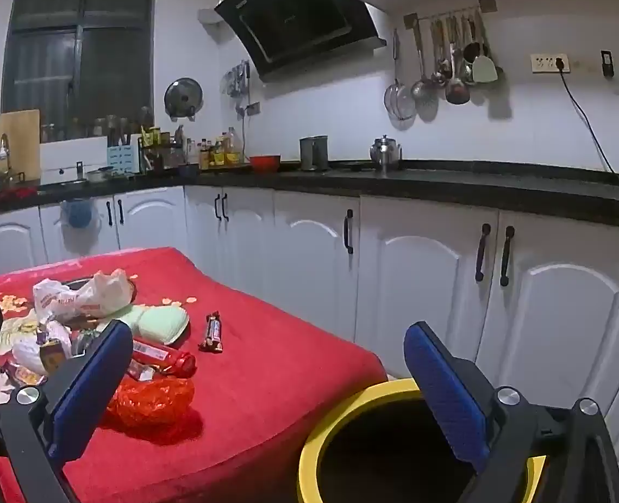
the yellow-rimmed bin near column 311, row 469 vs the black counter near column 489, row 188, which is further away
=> The black counter.
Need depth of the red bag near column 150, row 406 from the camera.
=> 23.3 cm.
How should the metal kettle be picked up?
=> Grip it by its handle and keep it upright, in case it holds hot liquid.
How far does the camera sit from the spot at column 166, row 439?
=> 24.2 cm.
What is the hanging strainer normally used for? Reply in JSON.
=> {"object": "strainer", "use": "draining liquid from food"}
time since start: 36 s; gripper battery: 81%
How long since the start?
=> 36 seconds
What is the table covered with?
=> A red tablecloth
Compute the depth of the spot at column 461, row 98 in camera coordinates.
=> 110.7 cm.
